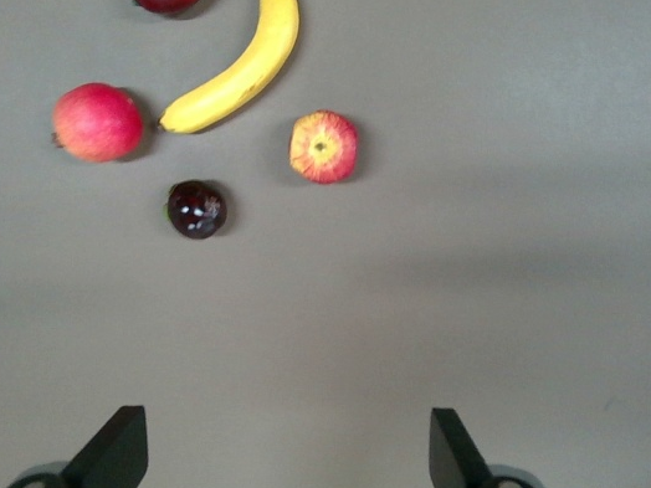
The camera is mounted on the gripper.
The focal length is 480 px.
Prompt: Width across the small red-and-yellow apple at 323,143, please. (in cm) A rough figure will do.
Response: 6 cm

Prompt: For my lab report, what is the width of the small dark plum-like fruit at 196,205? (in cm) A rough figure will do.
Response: 6 cm

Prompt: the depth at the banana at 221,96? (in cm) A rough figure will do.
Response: 46 cm

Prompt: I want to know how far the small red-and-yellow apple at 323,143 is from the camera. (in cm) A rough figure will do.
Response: 45 cm

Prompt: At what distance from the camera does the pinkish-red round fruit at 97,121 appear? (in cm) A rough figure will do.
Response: 45 cm

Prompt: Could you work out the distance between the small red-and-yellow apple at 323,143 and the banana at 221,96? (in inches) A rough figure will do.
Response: 4 in

